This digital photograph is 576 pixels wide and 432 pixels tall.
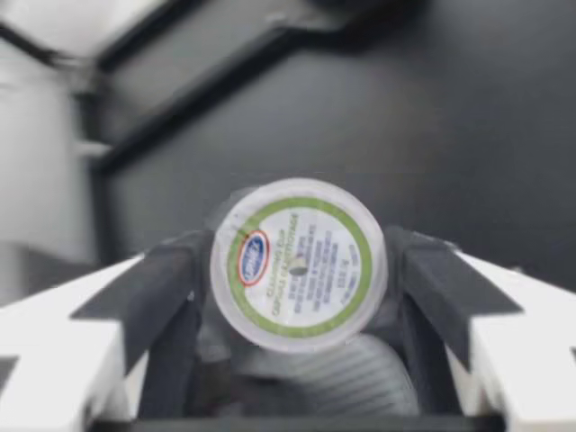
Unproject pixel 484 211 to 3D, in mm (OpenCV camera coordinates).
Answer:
(140, -1, 451)

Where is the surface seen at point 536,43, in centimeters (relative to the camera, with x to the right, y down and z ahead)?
(18.9, -13.9, 47.1)

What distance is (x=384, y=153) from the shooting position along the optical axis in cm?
51.3

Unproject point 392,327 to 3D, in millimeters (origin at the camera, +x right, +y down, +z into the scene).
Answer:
(68, 89, 448)

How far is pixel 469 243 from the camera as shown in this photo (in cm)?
45.1

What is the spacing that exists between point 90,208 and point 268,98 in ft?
0.875

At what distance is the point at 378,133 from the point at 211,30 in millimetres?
279

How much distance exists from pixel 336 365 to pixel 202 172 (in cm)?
27.1

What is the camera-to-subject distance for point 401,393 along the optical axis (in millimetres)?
422

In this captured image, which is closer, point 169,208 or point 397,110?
point 397,110

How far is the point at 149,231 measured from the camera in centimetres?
64.0

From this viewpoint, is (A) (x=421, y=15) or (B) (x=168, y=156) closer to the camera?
(A) (x=421, y=15)

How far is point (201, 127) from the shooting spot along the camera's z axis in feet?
2.112

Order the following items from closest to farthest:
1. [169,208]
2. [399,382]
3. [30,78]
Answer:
[399,382] → [169,208] → [30,78]

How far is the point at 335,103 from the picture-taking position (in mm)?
557

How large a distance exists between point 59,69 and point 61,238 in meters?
0.267

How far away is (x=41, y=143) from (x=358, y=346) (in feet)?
1.794

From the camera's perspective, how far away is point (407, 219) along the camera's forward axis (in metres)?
0.483

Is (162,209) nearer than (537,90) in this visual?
No

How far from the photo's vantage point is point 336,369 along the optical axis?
17.92 inches

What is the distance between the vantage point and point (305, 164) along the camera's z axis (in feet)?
1.819

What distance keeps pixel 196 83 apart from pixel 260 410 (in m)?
0.369

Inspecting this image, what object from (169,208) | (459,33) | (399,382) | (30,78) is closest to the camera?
(399,382)
